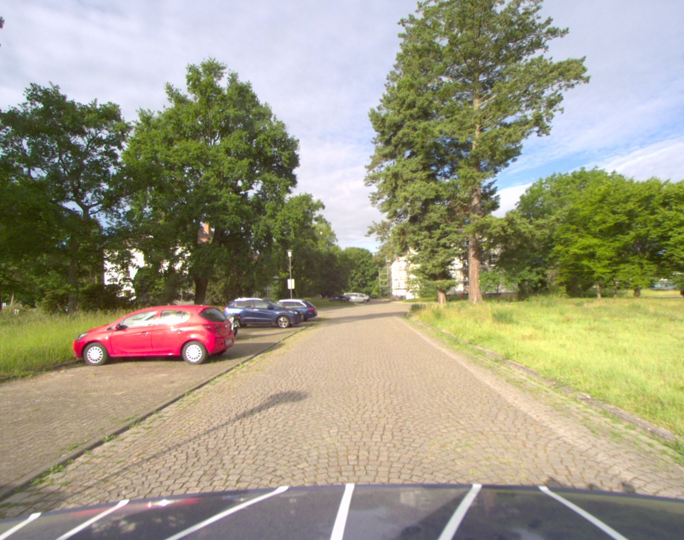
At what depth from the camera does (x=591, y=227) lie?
35.1 m

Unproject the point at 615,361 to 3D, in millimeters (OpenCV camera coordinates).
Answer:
(5662, 1904, 7537)

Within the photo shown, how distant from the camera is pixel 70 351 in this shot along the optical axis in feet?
31.1

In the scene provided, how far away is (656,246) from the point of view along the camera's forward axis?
3447 cm

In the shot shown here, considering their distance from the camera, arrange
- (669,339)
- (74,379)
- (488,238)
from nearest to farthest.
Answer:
(74,379) → (669,339) → (488,238)

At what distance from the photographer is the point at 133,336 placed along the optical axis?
9.30 m

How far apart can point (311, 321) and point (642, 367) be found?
66.2 ft

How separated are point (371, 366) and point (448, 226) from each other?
2465 centimetres

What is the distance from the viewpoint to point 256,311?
19.5 m

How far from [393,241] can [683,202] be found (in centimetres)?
2389

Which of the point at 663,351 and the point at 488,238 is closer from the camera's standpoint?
the point at 663,351

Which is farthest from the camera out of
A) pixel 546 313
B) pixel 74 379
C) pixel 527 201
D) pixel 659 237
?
pixel 527 201

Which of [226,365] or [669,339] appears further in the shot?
[669,339]

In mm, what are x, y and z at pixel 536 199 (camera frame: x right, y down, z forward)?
(28306, -10035, 54879)

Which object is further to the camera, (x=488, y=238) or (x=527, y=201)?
(x=527, y=201)

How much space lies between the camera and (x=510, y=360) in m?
8.10

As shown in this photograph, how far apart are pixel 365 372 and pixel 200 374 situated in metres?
3.92

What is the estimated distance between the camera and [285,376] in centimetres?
786

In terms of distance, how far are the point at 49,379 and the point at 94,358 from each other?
3.15 ft

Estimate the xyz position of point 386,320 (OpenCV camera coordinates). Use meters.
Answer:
(2.84, 3.25, 23.55)

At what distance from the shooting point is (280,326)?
19.5m

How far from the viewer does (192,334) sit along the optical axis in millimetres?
9306

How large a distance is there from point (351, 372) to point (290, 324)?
1192 cm
